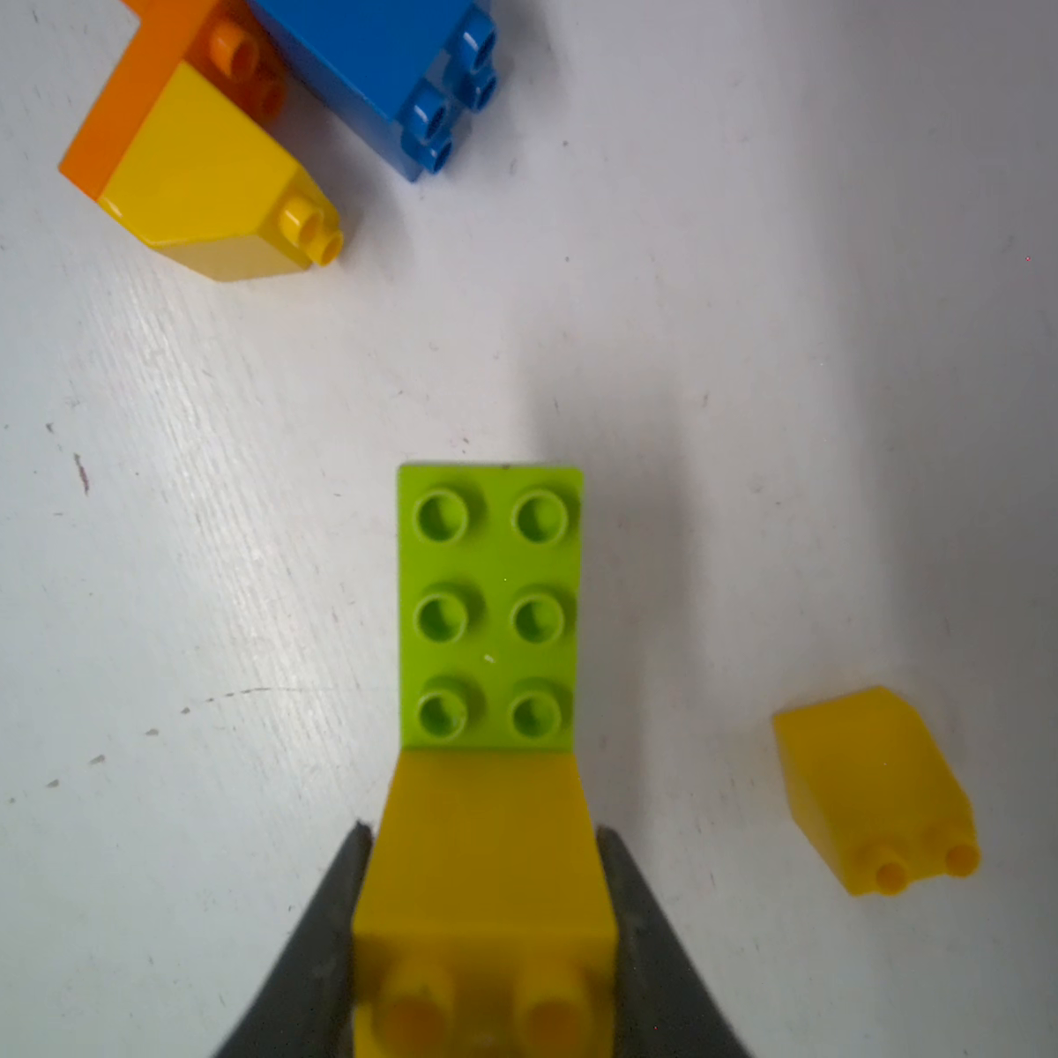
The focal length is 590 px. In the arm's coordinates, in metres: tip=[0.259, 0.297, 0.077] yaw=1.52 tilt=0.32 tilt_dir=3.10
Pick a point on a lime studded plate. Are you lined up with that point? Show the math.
Lime studded plate: at (491, 608)
Spot straight below the gripper: (476, 864)
Gap right in the picture ≈ 0.002 m
Gap up in the picture ≈ 0.036 m
Picture right, in the arm's axes = (cos(yaw), sin(yaw)) = (cos(1.52), sin(1.52)) = (0.051, 0.999)
Picture up, in the arm's axes = (-sin(yaw), cos(yaw)) = (-0.999, 0.051)
Move = gap right × picture right + gap up × picture up = 0.002 × (0.051, 0.999) + 0.036 × (-0.999, 0.051) = (-0.036, 0.004) m
Goal = tip + move = (0.259, 0.297) + (-0.036, 0.004) = (0.223, 0.301) m
Distance to move = √((-0.036)² + 0.004²) = 0.036 m
Lined up (within 0.02 m)? 0.036 ≥ 0.02, so no
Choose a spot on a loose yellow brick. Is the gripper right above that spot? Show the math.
Loose yellow brick: at (875, 786)
Spot straight below the gripper: (476, 864)
Gap right in the picture ≈ 0.098 m
Gap up in the picture ≈ -0.015 m, ignoring height (the point only appears above the landing spot because of the viewpoint)
Picture right, in the arm's axes = (cos(yaw), sin(yaw)) = (cos(1.52), sin(1.52)) = (0.051, 0.999)
Picture up, in the arm's axes = (-sin(yaw), cos(yaw)) = (-0.999, 0.051)
Move = gap right × picture right + gap up × picture up = 0.098 × (0.051, 0.999) + (-0.015) × (-0.999, 0.051) = (0.020, 0.097) m
Goal = tip + move = (0.259, 0.297) + (0.020, 0.097) = (0.279, 0.394) m
Distance to move = √(0.020² + 0.097²) = 0.099 m
Lined up (within 0.02 m)? 0.099 ≥ 0.02, so no
